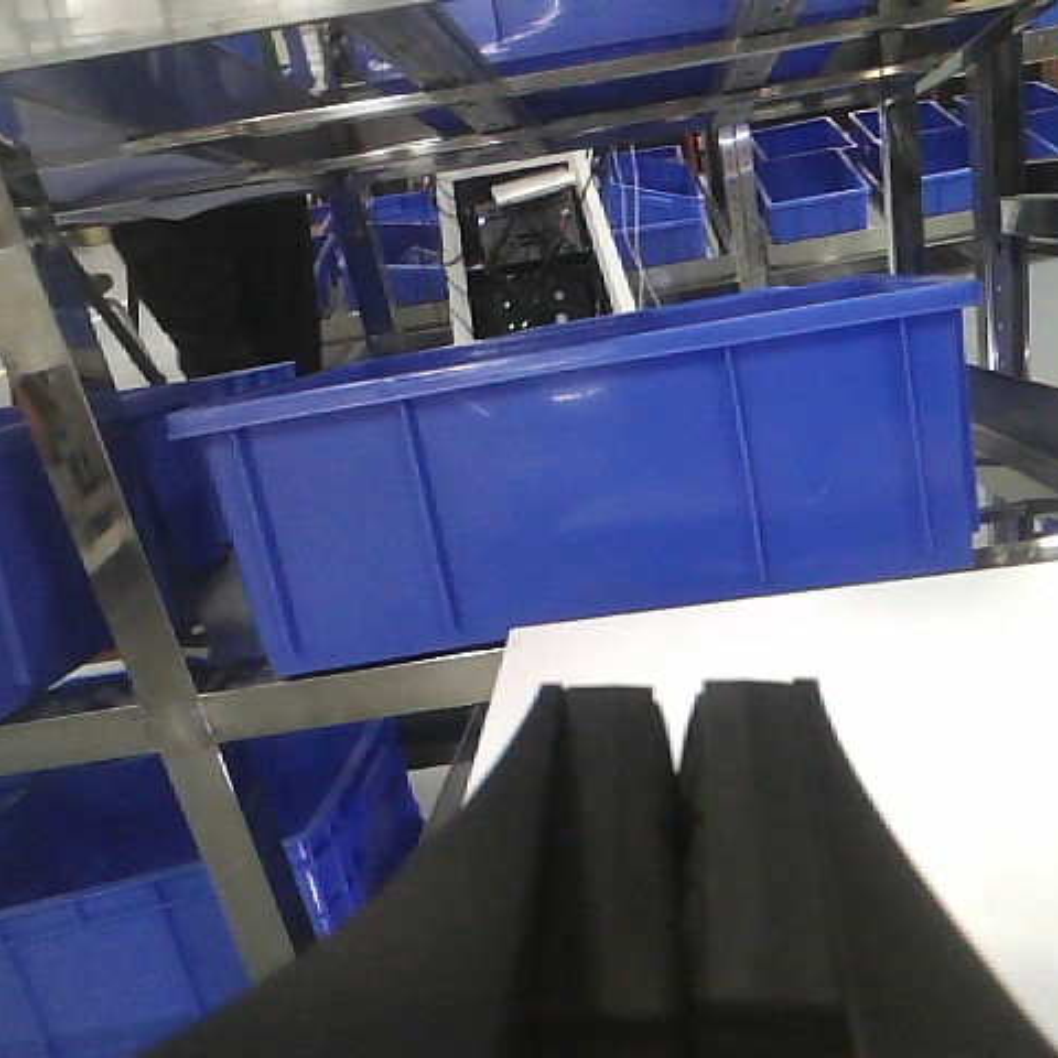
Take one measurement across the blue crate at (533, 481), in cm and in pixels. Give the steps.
True span: about 43.1 cm
Edge pixels: (233, 530), (966, 412)
Span in pixels = sqrt((966 - 233)^2 + (530 - 412)^2) = 742 px
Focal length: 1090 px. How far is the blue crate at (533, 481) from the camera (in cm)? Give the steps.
Depth = focal length * true span / span in pixels = 1090 * 43.1 / 742 = 63.3 cm
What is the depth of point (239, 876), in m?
0.73
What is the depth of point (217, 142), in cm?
86.6
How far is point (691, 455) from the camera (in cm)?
61.9
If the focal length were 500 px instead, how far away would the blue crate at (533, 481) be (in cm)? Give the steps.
Depth = focal length * true span / span in pixels = 500 * 43.1 / 742 = 29.0 cm
